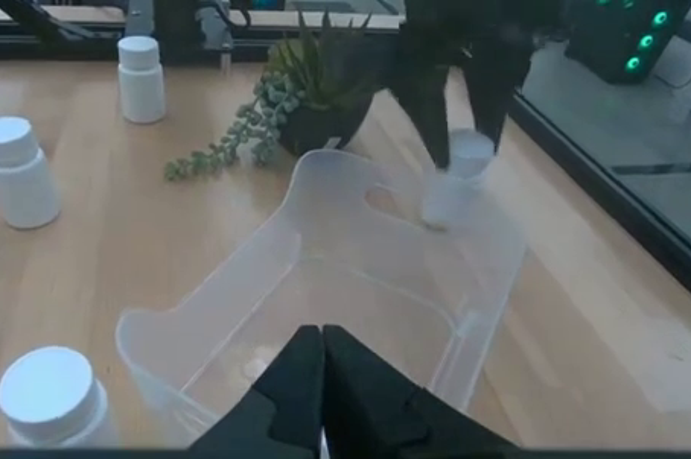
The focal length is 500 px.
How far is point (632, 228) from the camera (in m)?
0.410
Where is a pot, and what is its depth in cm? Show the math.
Position in the image: (315, 129)
Endpoints: (281, 133), (362, 121)
Span in pixels = sqrt((362 - 281)**2 + (133 - 121)**2) = 82 px
Real span ~ 7.2 cm
Distance from the camera = focal length * real span / span in pixels = 500 * 7.2 / 82 = 43.9 cm
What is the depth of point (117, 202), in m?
0.391
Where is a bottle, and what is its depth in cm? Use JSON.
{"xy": [14, 160], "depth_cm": 32.6}
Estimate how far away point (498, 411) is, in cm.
28.2
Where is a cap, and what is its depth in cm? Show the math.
Position in the image: (49, 403)
Endpoints: (28, 353), (69, 436)
Span in pixels = sqrt((69 - 28)**2 + (436 - 353)**2) = 93 px
Real span ~ 3.9 cm
Distance from the camera = focal length * real span / span in pixels = 500 * 3.9 / 93 = 21.0 cm
